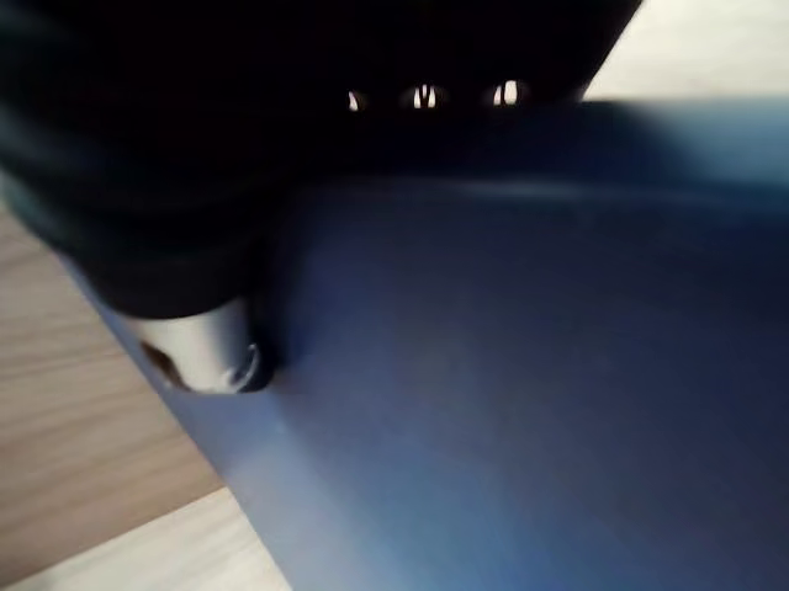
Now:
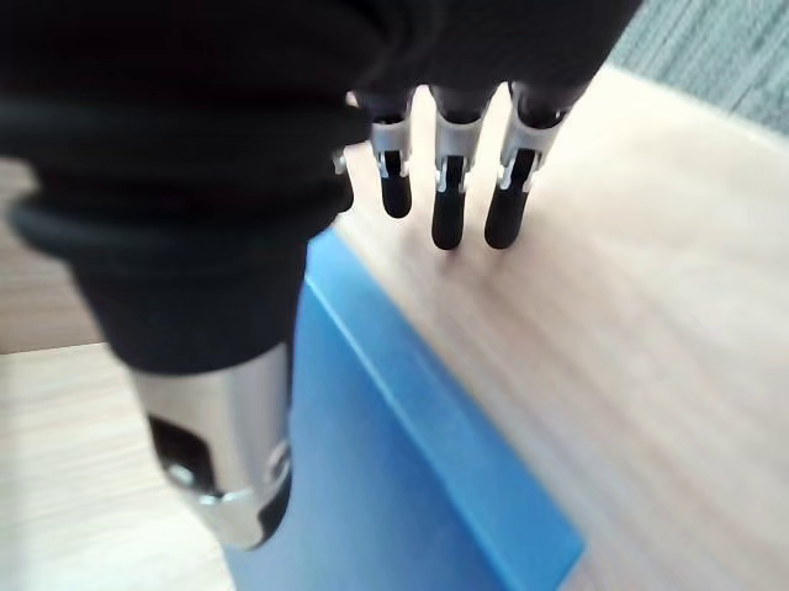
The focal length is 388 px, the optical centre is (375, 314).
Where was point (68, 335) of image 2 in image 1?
[155, 498]
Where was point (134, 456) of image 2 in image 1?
out of view
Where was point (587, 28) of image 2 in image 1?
on the gripper
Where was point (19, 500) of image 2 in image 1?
out of view
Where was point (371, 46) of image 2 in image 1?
on the gripper
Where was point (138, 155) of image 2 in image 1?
on the gripper
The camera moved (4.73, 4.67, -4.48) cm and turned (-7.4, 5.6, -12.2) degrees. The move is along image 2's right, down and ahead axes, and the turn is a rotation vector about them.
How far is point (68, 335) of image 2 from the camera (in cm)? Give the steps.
Same point in image 1: (155, 498)
Lens distortion: small
Corrected for the turn = (155, 498) rotated by (7.4, -5.6, 12.2) degrees = (83, 396)
Shift in y = 396 - 335 = 61 px
Pixels from centre = 396 - 314 = 82 px
Depth = (focal length * move down - pixels from centre * move ahead) / shift = (388 * 4.67 - 82 * (-4.48)) / 61 = (1811.96 - (-367.36)) / 61 = 2179.32 / 61 = 35.7 cm
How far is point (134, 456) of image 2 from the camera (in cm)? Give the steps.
Same point in image 1: out of view, so can't triangulate
Estimated depth: about 28.9 cm
